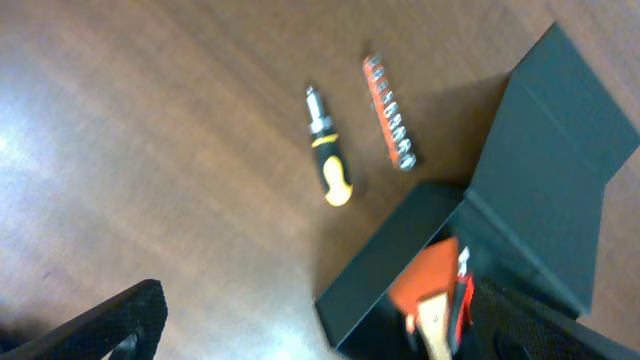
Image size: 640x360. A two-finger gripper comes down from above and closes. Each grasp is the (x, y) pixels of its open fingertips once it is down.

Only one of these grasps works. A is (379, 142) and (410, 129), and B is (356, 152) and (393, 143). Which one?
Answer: A

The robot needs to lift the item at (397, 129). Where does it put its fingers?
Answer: [[374, 132], [410, 122]]

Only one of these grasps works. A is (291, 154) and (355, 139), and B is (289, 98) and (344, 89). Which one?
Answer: A

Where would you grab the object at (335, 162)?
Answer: [[303, 153], [344, 141]]

